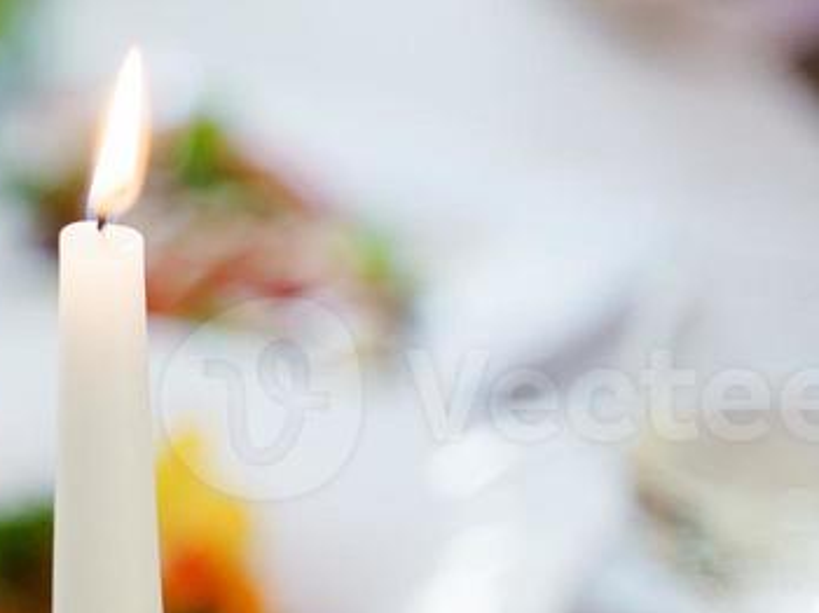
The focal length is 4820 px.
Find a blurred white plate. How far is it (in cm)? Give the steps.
Position in the image: (401, 188)
Opposite edges: (1, 153), (647, 265)
Size in pixels = √((647 − 1)² + (265 − 153)²) = 656 px
Real size ≈ 21.9 cm
Distance = focal length × real size ÷ size in pixels = 4820 × 21.9 ÷ 656 = 160.9 cm
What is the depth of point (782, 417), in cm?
136.3
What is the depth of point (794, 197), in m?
1.700
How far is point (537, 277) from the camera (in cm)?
156.5
